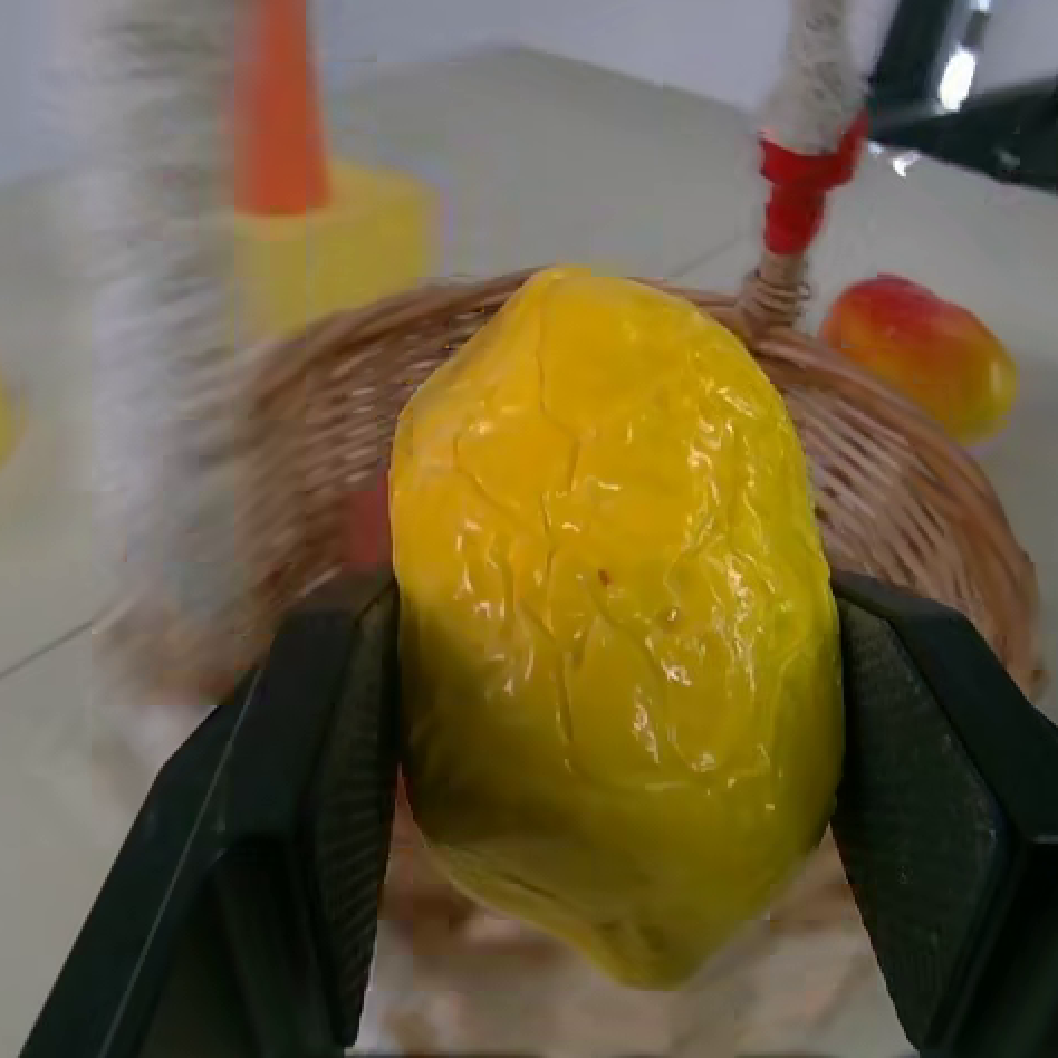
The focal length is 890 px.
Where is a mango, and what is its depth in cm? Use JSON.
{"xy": [920, 351], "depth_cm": 36.1}
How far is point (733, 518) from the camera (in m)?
0.08
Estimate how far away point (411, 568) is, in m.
0.09
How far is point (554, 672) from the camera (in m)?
0.08
